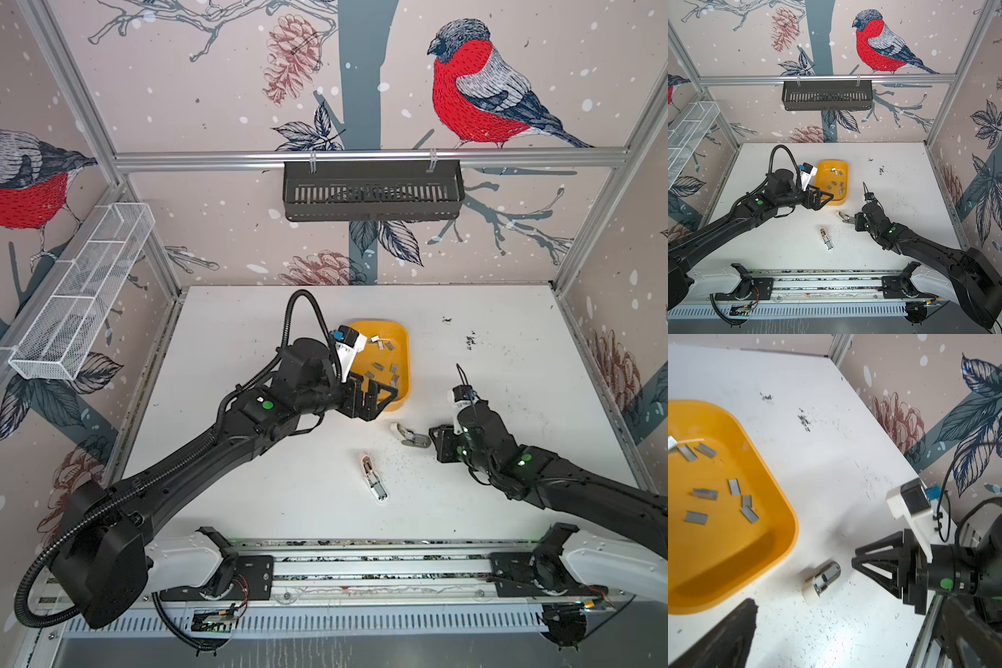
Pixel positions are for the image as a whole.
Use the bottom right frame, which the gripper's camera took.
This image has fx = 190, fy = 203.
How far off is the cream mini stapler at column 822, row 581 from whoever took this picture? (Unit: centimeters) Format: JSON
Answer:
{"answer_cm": 30}
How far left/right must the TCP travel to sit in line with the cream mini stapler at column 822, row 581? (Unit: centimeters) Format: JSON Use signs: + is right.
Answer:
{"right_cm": -4}
